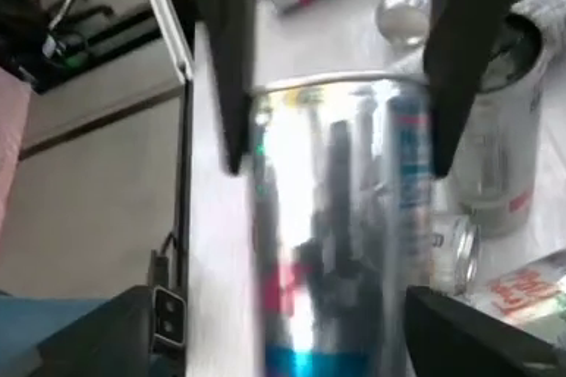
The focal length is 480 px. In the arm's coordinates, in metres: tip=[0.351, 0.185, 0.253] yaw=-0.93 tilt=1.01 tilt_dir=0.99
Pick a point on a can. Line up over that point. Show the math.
Can: pixel (340, 138)
Where the gripper would land: (326, 346)
Error right in the picture ≈ 0.019 m
Error up in the picture ≈ 0.043 m
Picture right, in the arm's axes = (cos(yaw), sin(yaw)) = (cos(-0.93), sin(-0.93)) = (0.598, -0.802)
Picture up, in the arm's axes = (-sin(yaw), cos(yaw)) = (0.802, 0.598)
Move = error right × picture right + error up × picture up = 0.019 × (0.598, -0.802) + 0.043 × (0.802, 0.598) = (0.046, 0.010) m
Goal = tip + move = (0.351, 0.185) + (0.046, 0.010) = (0.397, 0.195) m
Length of the move = √(0.046² + 0.010²) = 0.047 m
Lined up already (within 0.02 m)? 0.047 ≥ 0.02, so no
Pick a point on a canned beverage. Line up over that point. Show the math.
Canned beverage: pixel (491, 175)
Where the gripper would land: (326, 346)
Error right in the picture ≈ 0.064 m
Error up in the picture ≈ 0.132 m
Picture right, in the arm's axes = (cos(yaw), sin(yaw)) = (cos(-0.93), sin(-0.93)) = (0.598, -0.802)
Picture up, in the arm's axes = (-sin(yaw), cos(yaw)) = (0.802, 0.598)
Move = error right × picture right + error up × picture up = 0.064 × (0.598, -0.802) + 0.132 × (0.802, 0.598) = (0.144, 0.028) m
Goal = tip + move = (0.351, 0.185) + (0.144, 0.028) = (0.495, 0.213) m
Length of the move = √(0.144² + 0.028²) = 0.147 m
Lined up already (within 0.02 m)? 0.147 ≥ 0.02, so no
